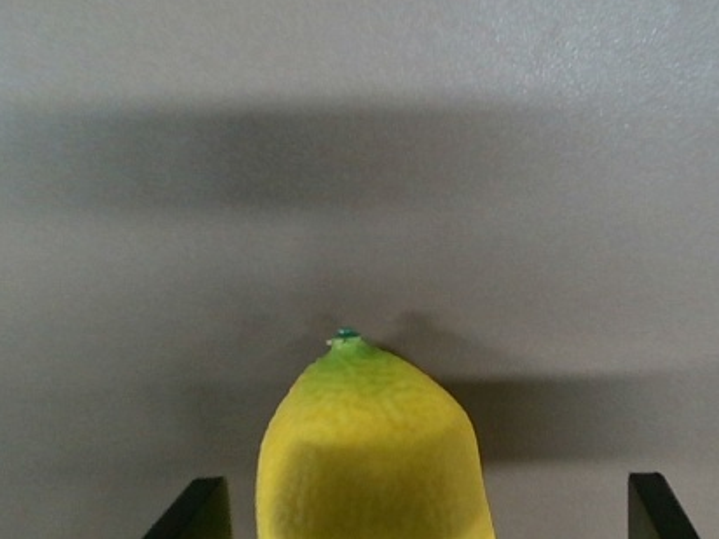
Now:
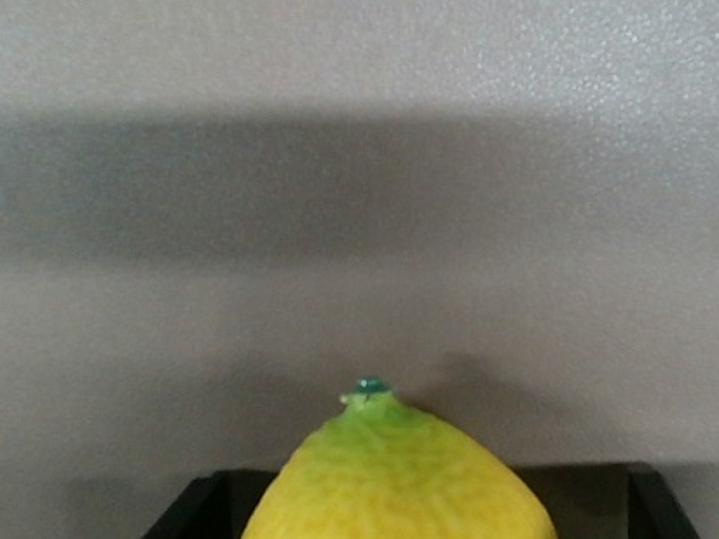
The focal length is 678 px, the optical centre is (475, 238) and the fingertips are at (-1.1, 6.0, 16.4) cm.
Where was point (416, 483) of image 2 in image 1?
[374, 391]
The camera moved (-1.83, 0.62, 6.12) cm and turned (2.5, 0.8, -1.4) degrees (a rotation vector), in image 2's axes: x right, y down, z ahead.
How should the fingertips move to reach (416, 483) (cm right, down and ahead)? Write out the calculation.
Same point in image 1: (374, 391)
Lens distortion: small
Without the rotation = (374, 391) rotated by (-2.5, -0.8, 1.4) degrees = (359, 420)
Shift in y = 420 − 483 = -63 px
Pixels from centre = 420 − 238 = 182 px
Depth = (focal length × move down − pixels from centre × move ahead) ÷ shift = (678 × 0.62 − 182 × 6.12) ÷ (-63) = (420.36 − 1113.84) ÷ (-63) = -693.48 ÷ (-63) = 11.0 cm
Right of the camera = (x − centre x) × depth ÷ focal length = (416 − 475) × 11.0 ÷ 678 = -1.0 cm
Down from the camera = (y − centre y) × depth ÷ focal length = (483 − 238) × 11.0 ÷ 678 = 4.0 cm
From the fingertips = (right, down, depth) − fingertips = (-1.0, 4.0, 11.0) − (-1.1, 6.0, 16.4) = (0.1, -2.0, -5.4) cm
Would closing now pinch that exact spot? no
